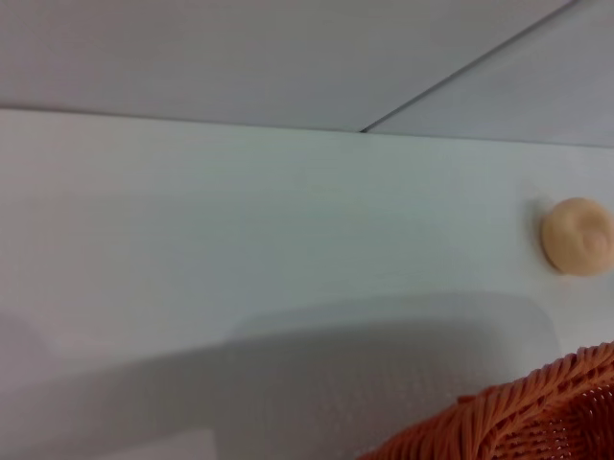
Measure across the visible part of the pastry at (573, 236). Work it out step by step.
Real span ≈ 6.1 cm
Opposite edges: (573, 197), (573, 275)
Apparent span = 275 - 197 = 78 px
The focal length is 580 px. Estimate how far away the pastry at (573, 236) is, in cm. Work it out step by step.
Depth = focal length × real span / apparent span = 580 × 6.1 / 78 = 45.4 cm
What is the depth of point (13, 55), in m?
0.210
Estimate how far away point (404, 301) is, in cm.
35.4
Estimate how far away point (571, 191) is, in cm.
53.0
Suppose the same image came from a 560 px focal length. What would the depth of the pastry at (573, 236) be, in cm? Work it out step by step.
Depth = focal length × real span / apparent span = 560 × 6.1 / 78 = 43.8 cm
